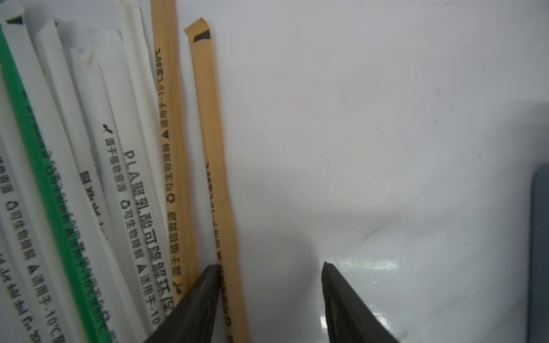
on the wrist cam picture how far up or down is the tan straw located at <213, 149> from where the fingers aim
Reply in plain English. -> Should be 2.0 in up.
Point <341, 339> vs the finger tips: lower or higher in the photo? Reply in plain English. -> Point <341, 339> is lower in the photo.
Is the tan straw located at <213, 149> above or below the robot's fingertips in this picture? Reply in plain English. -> The tan straw located at <213, 149> appears above the robot's fingertips in the picture.
